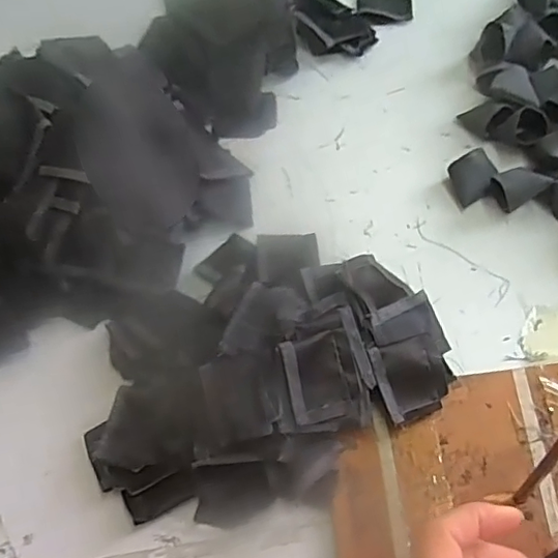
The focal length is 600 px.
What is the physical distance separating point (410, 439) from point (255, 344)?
12.1 cm

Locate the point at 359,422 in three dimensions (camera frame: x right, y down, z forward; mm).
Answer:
(53, 94, 376)

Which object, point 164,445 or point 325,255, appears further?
point 325,255

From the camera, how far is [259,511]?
378mm

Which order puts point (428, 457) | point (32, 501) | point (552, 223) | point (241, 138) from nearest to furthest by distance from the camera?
point (428, 457)
point (32, 501)
point (552, 223)
point (241, 138)

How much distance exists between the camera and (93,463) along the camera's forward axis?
0.41 metres

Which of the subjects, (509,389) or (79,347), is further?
(79,347)

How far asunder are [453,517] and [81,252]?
13.12 inches

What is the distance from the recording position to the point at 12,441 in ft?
1.47

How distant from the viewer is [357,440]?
1.262 feet

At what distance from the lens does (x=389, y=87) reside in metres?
0.57

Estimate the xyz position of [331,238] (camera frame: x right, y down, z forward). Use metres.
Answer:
(0.044, -0.031, 0.490)

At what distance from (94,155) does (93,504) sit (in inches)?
9.63

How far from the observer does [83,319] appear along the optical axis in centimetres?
47.2

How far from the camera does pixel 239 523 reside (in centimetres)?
38.0

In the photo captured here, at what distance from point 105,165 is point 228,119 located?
144mm

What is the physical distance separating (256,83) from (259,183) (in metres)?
0.10

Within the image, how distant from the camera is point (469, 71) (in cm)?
56.7

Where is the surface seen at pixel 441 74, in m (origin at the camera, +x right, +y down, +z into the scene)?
(0.154, -0.189, 0.574)

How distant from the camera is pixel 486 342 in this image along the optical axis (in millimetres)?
423

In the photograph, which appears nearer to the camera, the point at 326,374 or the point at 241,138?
the point at 326,374

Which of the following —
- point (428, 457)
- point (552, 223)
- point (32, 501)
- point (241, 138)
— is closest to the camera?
point (428, 457)

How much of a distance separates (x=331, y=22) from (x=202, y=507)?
456 mm
